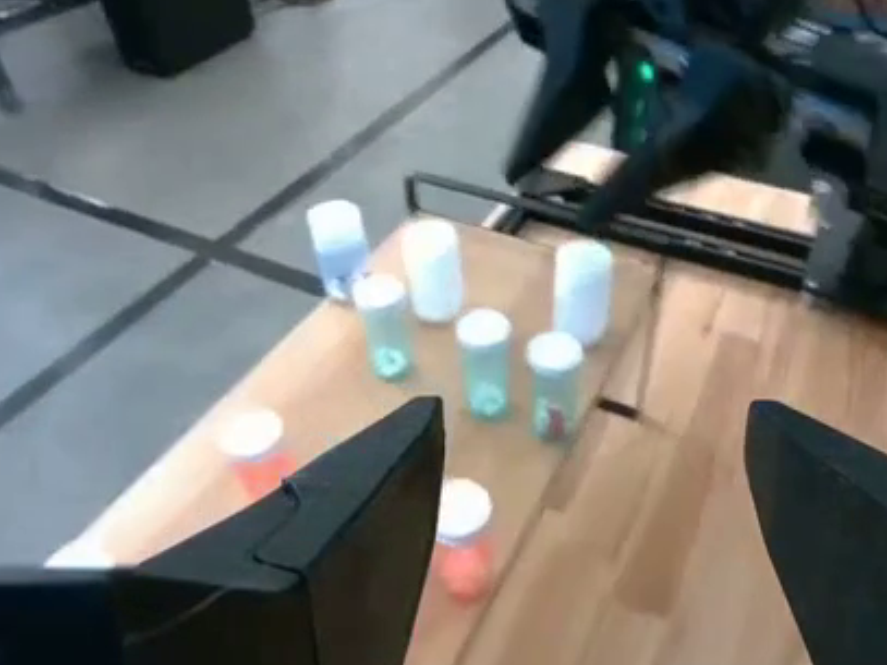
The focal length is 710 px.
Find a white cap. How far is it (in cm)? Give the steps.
Pixel: (465, 500)
Edges: (461, 543), (468, 481)
Span in pixels = √((468 - 461)² + (543 - 481)²) = 62 px
Physical span ≈ 2.6 cm
Distance from the camera = focal length × physical span / span in pixels = 710 × 2.6 / 62 = 29.8 cm
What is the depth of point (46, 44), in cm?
334.5
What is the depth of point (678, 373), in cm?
62.7
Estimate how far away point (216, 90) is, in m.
3.010
